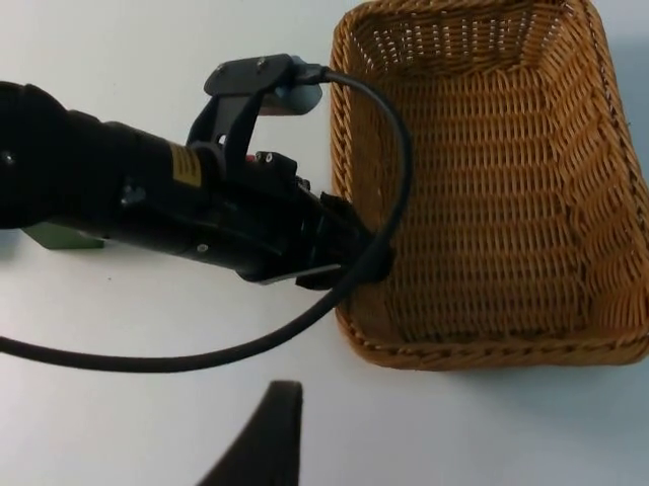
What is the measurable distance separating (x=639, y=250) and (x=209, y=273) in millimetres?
299

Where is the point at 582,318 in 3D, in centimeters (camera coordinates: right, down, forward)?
(17.2, 3.9, 41.4)

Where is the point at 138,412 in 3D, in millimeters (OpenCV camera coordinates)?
(-132, 108, 442)

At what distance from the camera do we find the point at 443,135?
49.9 cm

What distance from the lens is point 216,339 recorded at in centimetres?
45.7

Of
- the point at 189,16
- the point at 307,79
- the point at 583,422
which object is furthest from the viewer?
the point at 189,16

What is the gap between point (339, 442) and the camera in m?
0.413

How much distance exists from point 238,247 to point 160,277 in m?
0.189

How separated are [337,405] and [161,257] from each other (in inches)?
7.30

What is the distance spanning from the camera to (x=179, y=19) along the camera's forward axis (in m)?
0.607

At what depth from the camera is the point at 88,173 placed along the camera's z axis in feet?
0.832

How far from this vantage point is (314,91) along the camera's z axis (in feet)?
1.099

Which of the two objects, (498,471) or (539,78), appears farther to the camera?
(539,78)

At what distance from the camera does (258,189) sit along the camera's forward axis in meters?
0.309

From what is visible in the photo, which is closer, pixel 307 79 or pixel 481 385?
pixel 307 79

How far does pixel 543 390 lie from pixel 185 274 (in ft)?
0.899

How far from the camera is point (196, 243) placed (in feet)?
1.000

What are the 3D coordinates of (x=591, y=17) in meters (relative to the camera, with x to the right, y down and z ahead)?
(0.196, -0.178, 0.456)

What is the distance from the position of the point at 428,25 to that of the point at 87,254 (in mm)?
330

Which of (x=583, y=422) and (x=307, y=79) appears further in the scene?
(x=583, y=422)

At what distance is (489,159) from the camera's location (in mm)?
482

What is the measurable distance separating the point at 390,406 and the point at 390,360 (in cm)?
6.4

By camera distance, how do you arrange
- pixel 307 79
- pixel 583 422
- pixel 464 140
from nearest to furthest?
pixel 307 79 → pixel 583 422 → pixel 464 140
